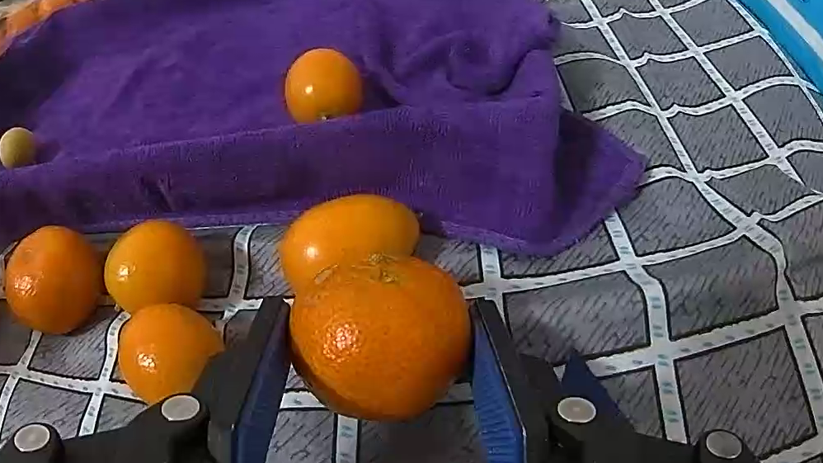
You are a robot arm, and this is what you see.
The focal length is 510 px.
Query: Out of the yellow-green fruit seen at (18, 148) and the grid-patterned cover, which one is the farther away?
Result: The yellow-green fruit, I'd say.
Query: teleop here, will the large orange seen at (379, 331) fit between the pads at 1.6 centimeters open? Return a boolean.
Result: false
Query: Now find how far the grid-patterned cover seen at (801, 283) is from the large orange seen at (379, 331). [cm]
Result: About 12.2 centimeters.
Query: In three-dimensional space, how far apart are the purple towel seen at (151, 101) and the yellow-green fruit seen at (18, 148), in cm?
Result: I get 8.2 centimeters.
